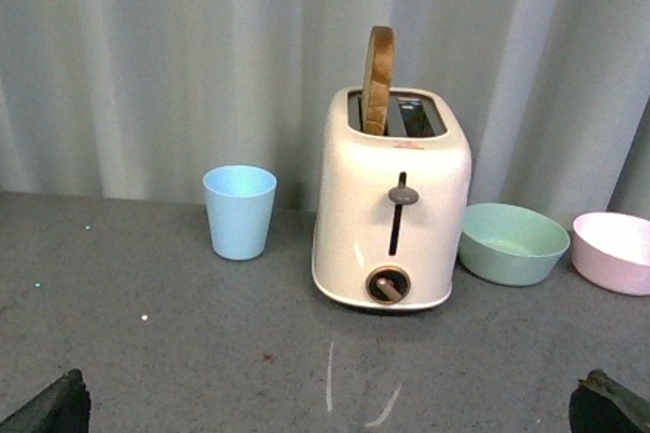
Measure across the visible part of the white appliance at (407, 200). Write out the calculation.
Physical span ≈ 12.3 cm
Endpoints: (321, 192), (464, 206)
Apparent span = √((464 - 321)² + (206 - 192)²) = 144 px
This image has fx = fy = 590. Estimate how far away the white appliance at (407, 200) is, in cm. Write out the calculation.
Depth = focal length × physical span / apparent span = 590 × 12.3 / 144 = 50.4 cm
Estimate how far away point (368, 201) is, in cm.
49.5
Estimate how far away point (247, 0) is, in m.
0.616
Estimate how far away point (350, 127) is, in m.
0.523
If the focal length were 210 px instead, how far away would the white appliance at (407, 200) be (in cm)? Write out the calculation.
Depth = focal length × physical span / apparent span = 210 × 12.3 / 144 = 17.9 cm
